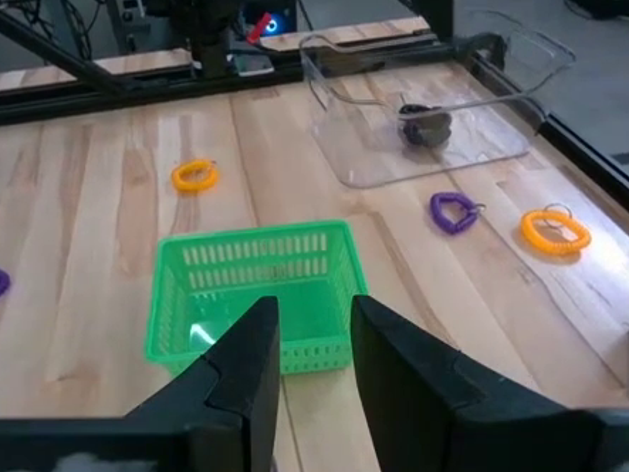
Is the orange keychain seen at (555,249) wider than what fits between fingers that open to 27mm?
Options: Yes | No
Yes
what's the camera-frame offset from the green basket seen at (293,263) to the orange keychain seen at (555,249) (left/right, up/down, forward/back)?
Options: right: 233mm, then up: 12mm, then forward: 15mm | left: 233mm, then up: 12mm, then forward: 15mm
right: 233mm, then up: 12mm, then forward: 15mm
